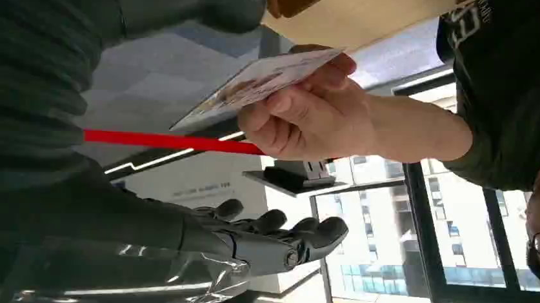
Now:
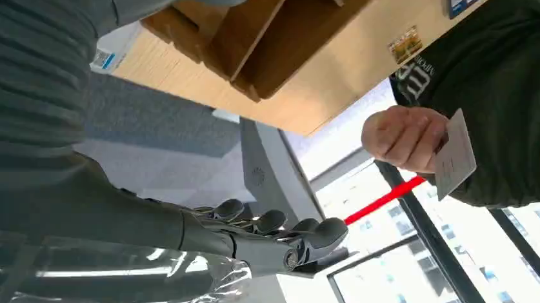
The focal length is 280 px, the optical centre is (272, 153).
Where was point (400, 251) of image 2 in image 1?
[382, 190]
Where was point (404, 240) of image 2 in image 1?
[390, 182]
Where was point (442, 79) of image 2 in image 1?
[497, 33]
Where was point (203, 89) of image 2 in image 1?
out of view
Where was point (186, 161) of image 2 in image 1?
[197, 55]
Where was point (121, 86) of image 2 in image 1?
out of view
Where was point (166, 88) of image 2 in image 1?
out of view
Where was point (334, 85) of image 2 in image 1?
[372, 12]
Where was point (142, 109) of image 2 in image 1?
out of view
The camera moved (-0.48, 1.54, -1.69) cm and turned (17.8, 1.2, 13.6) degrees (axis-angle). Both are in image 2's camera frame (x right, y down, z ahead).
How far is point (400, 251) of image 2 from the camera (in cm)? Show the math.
Match in image 1: (382, 190)
Lens distortion: small
With the camera's turn undone = (382, 190) rotated by (-17.8, -1.2, -13.6) degrees = (400, 254)
Parallax in y = 254 - 251 = 3 px, too small to triangulate
Depth by eye ≈ 276.2 cm
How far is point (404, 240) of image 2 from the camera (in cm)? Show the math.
Match in image 1: (390, 182)
Lens distortion: small
With the camera's turn undone = (390, 182) rotated by (-17.8, -1.2, -13.6) degrees = (405, 243)
Parallax in y = 243 - 240 = 3 px, too small to triangulate
Depth by eye ≈ 273.3 cm
